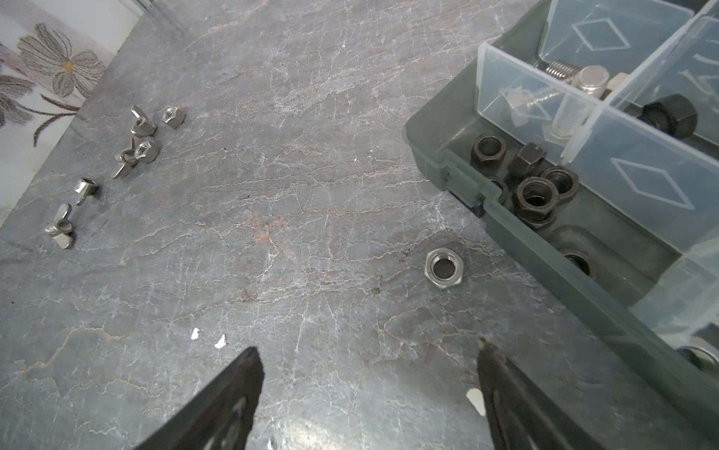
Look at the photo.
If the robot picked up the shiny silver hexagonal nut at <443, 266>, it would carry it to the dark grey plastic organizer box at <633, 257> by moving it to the right in the frame.
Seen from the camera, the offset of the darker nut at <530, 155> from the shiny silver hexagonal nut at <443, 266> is 2.0 in right, 2.6 in up and 0.4 in back.
